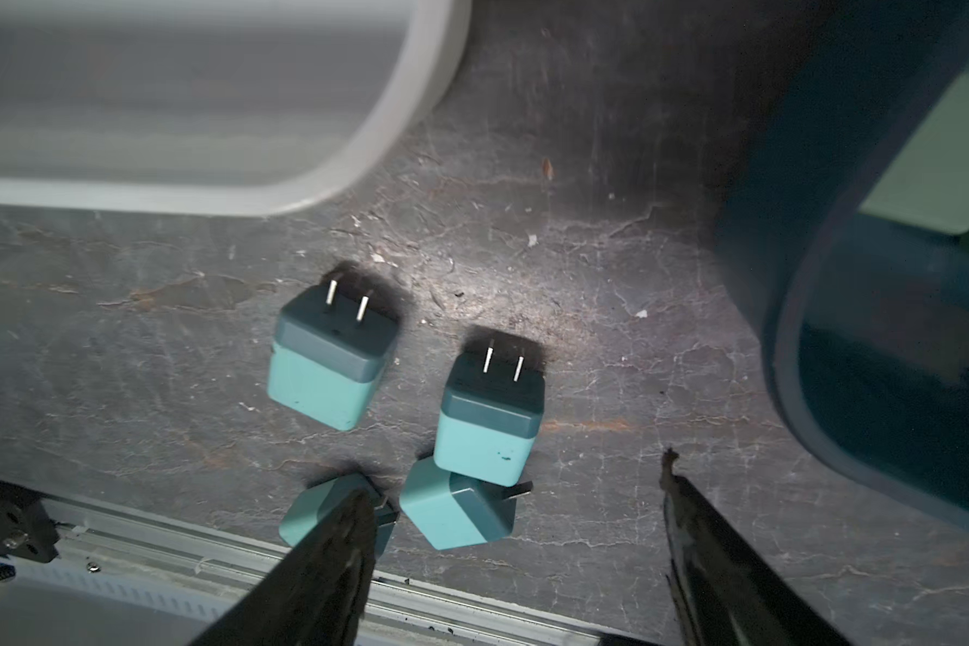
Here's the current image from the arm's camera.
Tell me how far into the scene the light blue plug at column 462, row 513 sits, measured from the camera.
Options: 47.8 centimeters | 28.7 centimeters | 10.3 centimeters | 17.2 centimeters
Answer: 17.2 centimeters
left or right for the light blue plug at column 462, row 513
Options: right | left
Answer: left
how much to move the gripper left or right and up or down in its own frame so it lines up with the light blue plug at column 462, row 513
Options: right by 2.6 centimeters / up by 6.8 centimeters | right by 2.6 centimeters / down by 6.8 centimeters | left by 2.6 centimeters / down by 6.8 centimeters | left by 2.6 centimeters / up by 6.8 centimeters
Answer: left by 2.6 centimeters / down by 6.8 centimeters
